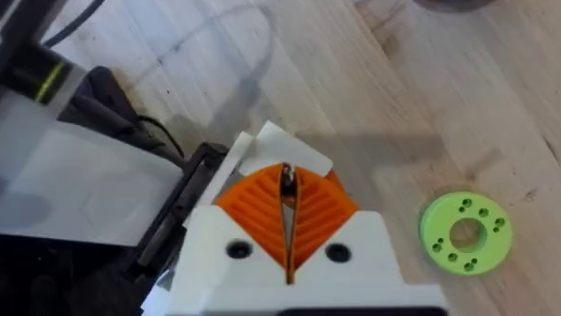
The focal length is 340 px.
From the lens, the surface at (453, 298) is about 39.0 centimetres away.
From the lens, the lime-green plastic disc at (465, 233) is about 38.2 centimetres away.
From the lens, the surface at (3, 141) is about 13.3 centimetres away.
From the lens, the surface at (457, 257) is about 37.2 centimetres away.
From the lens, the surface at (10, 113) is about 13.1 centimetres away.
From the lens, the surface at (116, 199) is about 18.3 centimetres away.
